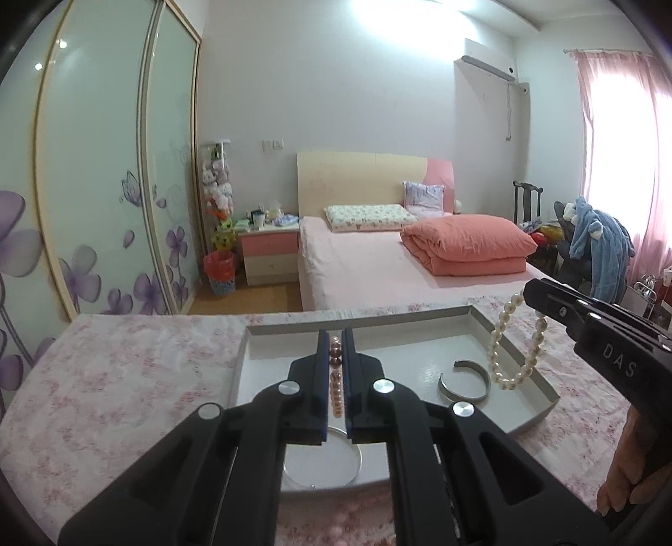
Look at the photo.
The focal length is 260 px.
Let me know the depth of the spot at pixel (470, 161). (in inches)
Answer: 88.3 in
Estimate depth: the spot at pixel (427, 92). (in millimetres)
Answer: 1895 mm
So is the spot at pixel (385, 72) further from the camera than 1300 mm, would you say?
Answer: yes
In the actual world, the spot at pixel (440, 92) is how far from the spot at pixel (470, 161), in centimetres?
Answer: 78.3 cm
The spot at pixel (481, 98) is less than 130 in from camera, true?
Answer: yes
